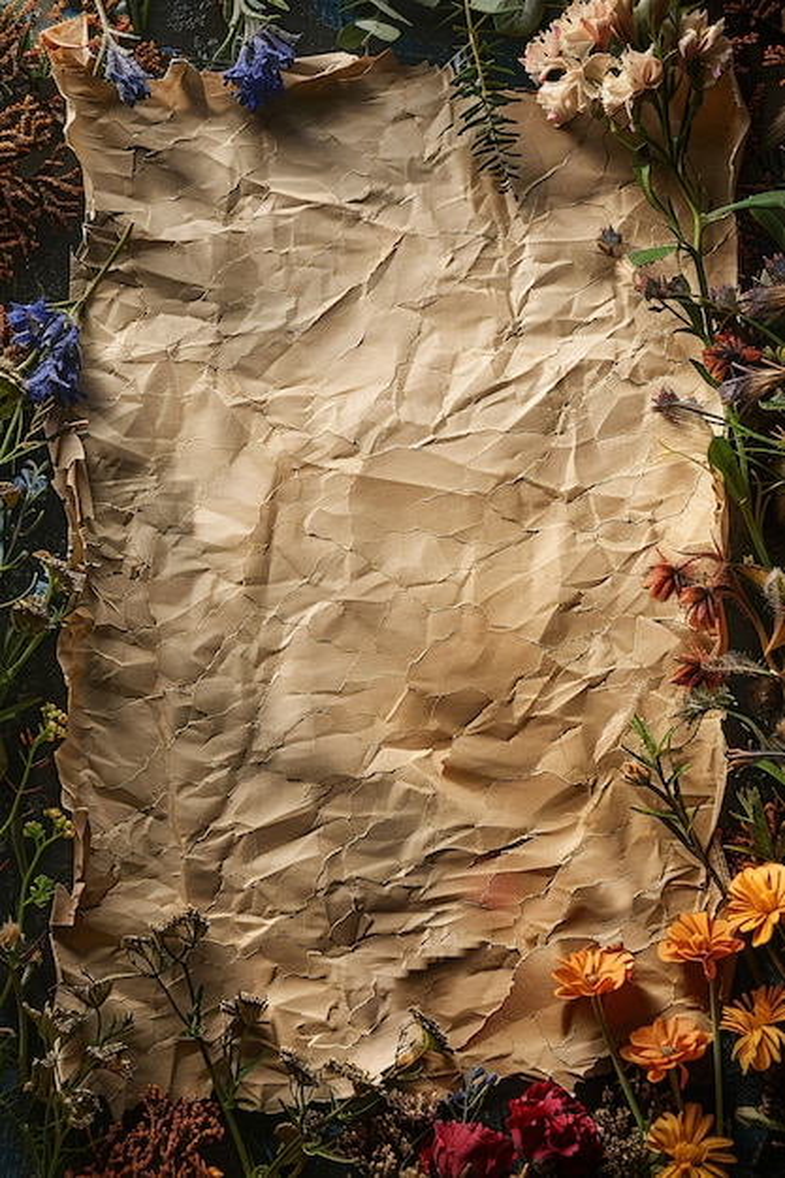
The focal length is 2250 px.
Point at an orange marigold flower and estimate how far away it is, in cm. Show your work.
Position in the image: (665, 1047)
Edge pixels: (624, 1058), (710, 1035)
Size in pixels = √((710 - 624)² + (1058 - 1035)²) = 89 px
Actual size ≈ 3.9 cm
Distance = focal length × actual size / size in pixels = 2250 × 3.9 / 89 = 98.6 cm
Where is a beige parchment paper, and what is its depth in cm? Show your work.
Position in the image: (375, 559)
Edge pixels: (352, 63), (390, 1056)
Size in pixels = √((390 - 352)² + (1056 - 63)²) = 994 px
Actual size ≈ 45.6 cm
Distance = focal length × actual size / size in pixels = 2250 × 45.6 / 994 = 103.2 cm
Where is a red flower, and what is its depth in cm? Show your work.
Position in the image: (554, 1130)
Edge pixels: (516, 1098), (595, 1169)
Size in pixels = √((595 - 516)² + (1169 - 1098)²) = 106 px
Actual size ≈ 4.6 cm
Distance = focal length × actual size / size in pixels = 2250 × 4.6 / 106 = 97.6 cm
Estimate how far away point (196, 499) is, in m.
1.035
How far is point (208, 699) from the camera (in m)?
1.026
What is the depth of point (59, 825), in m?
1.012
